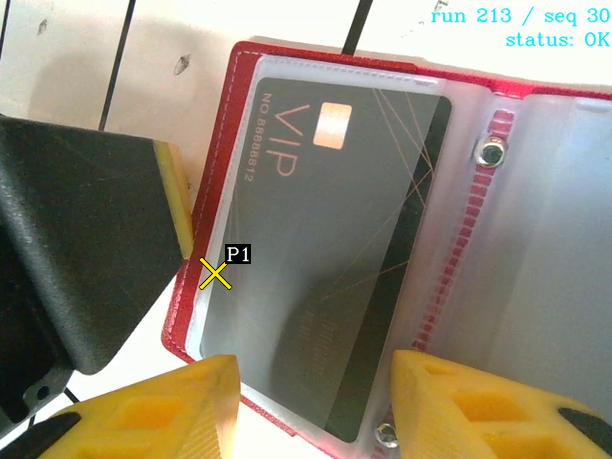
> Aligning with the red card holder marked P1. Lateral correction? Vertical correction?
left 0.031m; up 0.007m
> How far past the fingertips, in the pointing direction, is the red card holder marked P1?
0.034m
